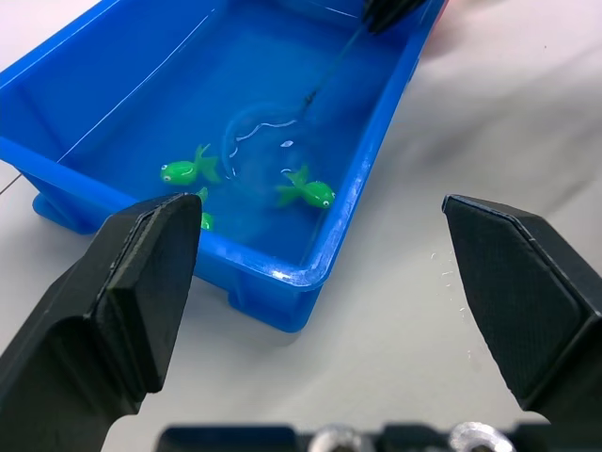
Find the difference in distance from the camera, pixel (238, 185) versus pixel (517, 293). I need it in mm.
167
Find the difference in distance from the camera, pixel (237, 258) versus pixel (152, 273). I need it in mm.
88
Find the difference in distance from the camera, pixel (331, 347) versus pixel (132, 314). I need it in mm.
148
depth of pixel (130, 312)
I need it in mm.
59
